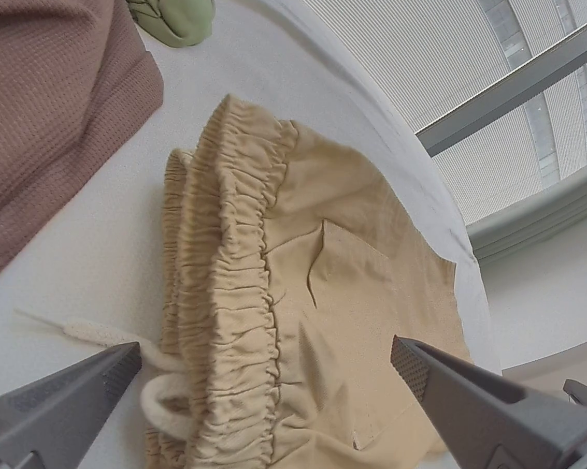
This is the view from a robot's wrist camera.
Between point column 155, row 18 and point column 227, row 247, the greater distance from the camera belongs to point column 155, row 18.
Along the camera's viewing axis, point column 464, row 249 is 35.7 inches out.
As the crow flies, point column 398, row 158 to point column 157, row 7 is 21.1 inches.
